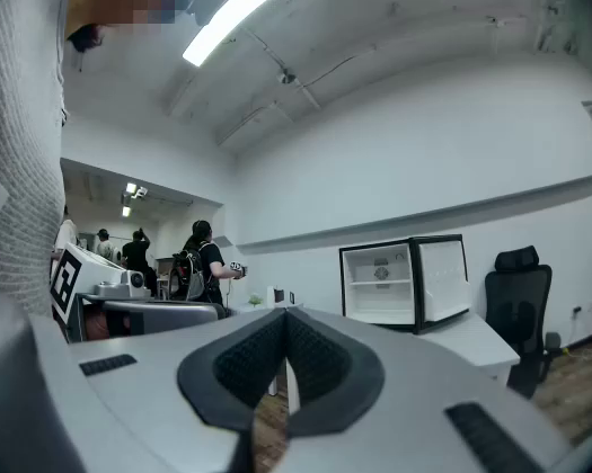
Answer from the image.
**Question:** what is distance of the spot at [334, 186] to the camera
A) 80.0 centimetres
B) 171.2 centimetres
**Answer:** B

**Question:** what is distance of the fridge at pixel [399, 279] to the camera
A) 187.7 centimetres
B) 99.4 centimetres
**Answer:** B

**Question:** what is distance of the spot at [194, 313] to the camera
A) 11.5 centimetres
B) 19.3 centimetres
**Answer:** A

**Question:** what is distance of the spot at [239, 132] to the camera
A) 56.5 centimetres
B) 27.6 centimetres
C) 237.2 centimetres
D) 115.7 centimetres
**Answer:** C

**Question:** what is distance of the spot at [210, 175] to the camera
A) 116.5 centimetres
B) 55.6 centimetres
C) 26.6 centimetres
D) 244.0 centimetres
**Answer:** D

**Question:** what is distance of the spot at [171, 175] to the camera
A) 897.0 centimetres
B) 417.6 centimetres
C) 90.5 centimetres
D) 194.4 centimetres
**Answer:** D

